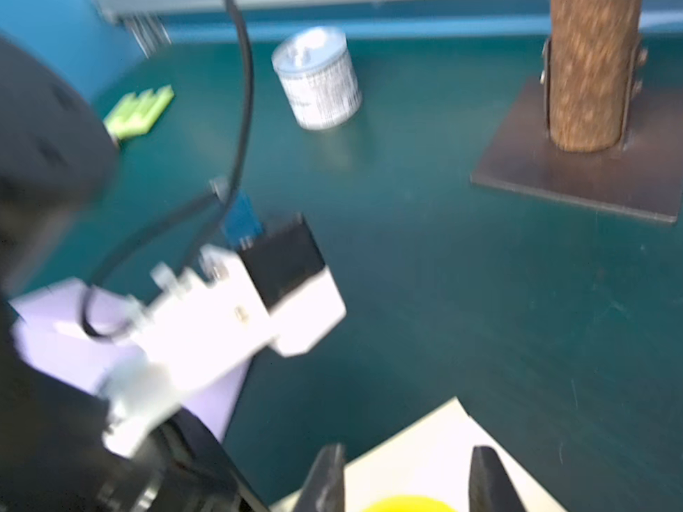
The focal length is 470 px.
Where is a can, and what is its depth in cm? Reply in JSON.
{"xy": [311, 60], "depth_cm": 46.3}
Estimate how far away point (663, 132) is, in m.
0.374
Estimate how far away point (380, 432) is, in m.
0.264
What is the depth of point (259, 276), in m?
0.176
